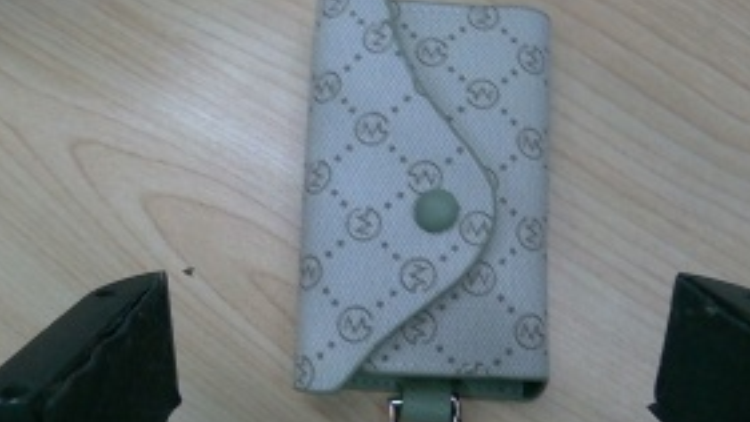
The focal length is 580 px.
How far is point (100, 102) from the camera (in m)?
0.175
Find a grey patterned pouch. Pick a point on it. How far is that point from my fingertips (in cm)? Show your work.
Where the fingertips would meet: pixel (410, 295), depth ≈ 11.2 cm
Grey patterned pouch: pixel (423, 268), depth ≈ 13.7 cm
Forward = object depth − fingertip depth = 13.7 − 11.2 = 2.5 cm
Right of the fingertips ≈ 0.5 cm
Down from the fingertips ≈ -0.5 cm
Distance = √(forward² + right² + down²) = √(2.5² + 0.5² + (-0.5)²) = 2.6 cm
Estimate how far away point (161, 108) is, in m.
0.174
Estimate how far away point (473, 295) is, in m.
0.140
